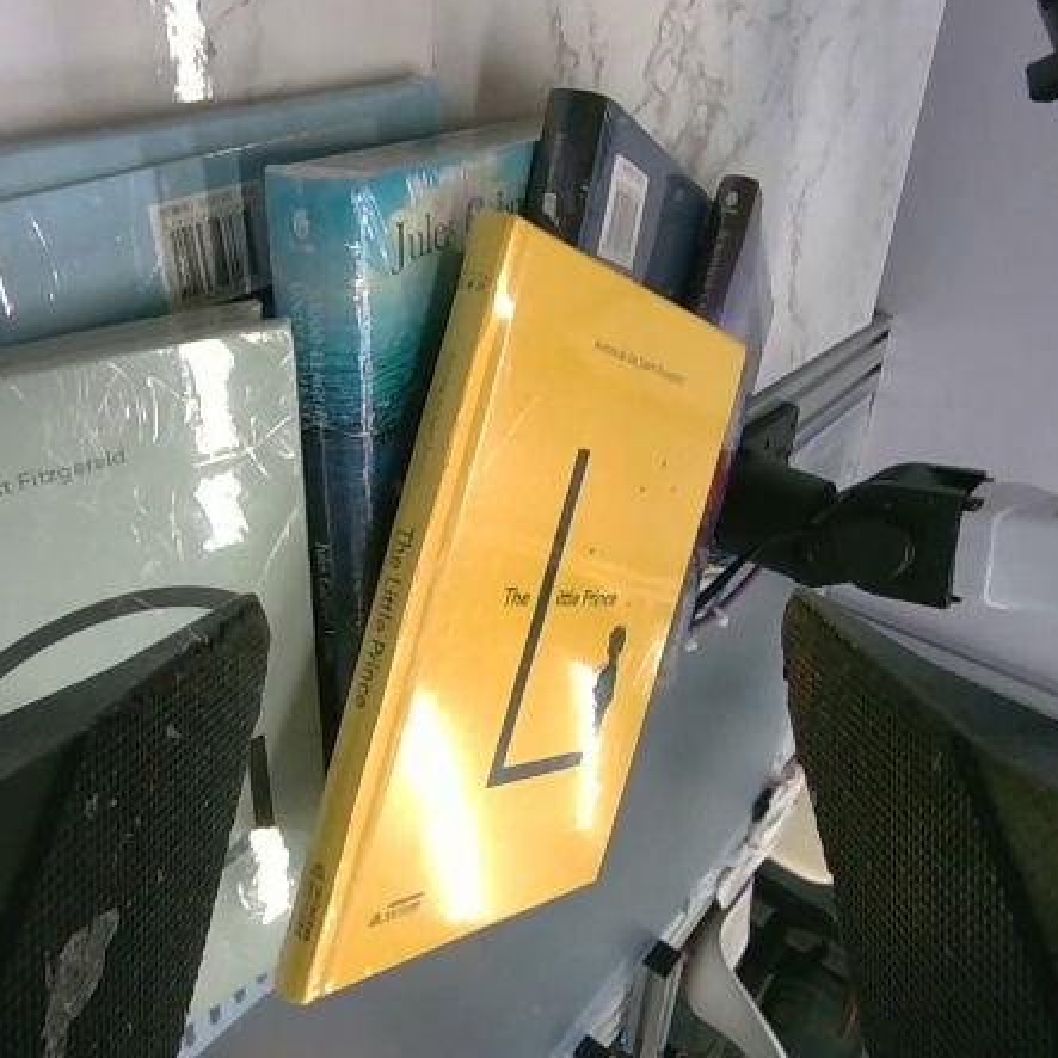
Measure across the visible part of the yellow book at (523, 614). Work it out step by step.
Physical size ≈ 21.2 cm
Edge pixels: (435, 946), (615, 272)
Size in pixels = √((615 − 435)² + (946 − 272)²) = 698 px
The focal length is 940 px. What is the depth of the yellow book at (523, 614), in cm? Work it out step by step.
Distance from the camera = focal length × physical size / size in pixels = 940 × 21.2 / 698 = 28.6 cm
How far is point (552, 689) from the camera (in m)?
0.303
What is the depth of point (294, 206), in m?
0.213
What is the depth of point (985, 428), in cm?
77.7
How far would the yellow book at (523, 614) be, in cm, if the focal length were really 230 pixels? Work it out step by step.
Distance from the camera = focal length × physical size / size in pixels = 230 × 21.2 / 698 = 7.0 cm
